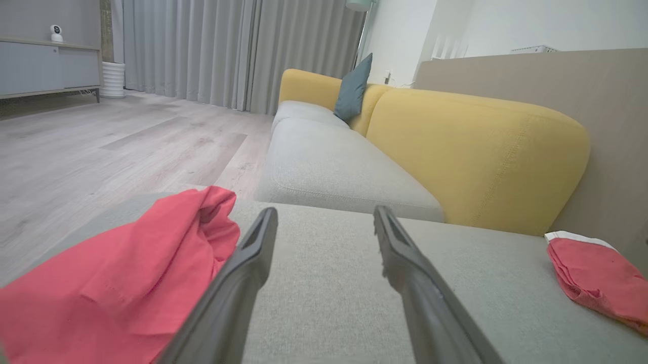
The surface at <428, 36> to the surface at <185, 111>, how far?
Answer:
248.8cm.
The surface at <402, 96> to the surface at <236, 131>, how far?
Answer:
167.3cm.
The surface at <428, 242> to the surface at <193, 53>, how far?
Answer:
381.9cm.
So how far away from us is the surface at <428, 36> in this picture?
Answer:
167.2cm.
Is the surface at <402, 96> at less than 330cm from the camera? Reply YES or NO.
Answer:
YES.
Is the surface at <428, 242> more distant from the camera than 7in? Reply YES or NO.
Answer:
YES.
